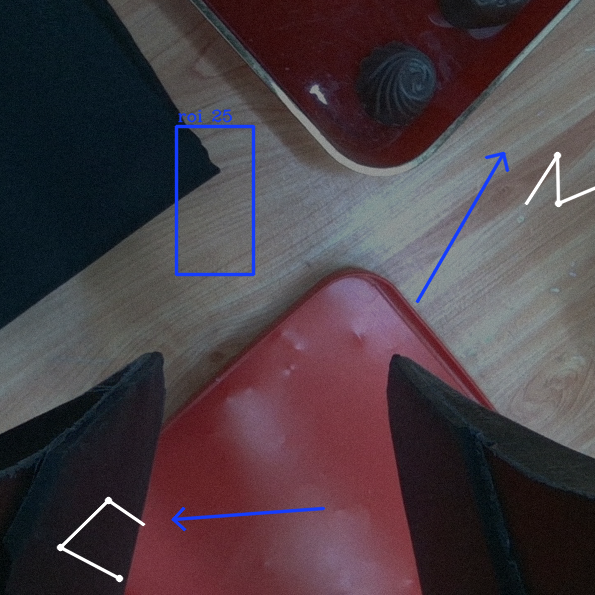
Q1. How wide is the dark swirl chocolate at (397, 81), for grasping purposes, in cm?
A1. 2.9 cm.

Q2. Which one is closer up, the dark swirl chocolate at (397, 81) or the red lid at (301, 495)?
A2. The dark swirl chocolate.

